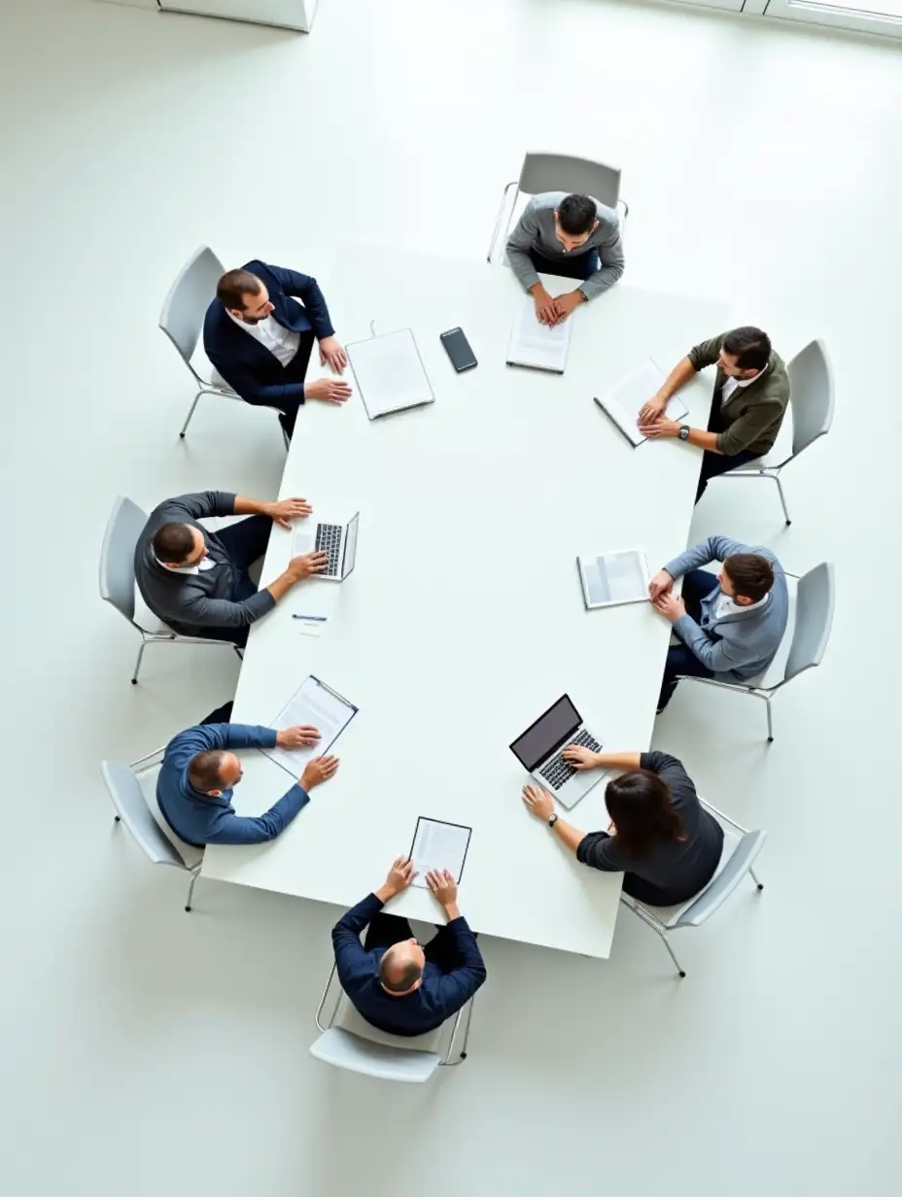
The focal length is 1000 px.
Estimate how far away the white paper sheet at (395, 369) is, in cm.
331.6
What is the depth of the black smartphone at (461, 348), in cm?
332.8
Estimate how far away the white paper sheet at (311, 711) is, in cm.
300.8
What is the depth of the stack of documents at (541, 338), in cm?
333.8
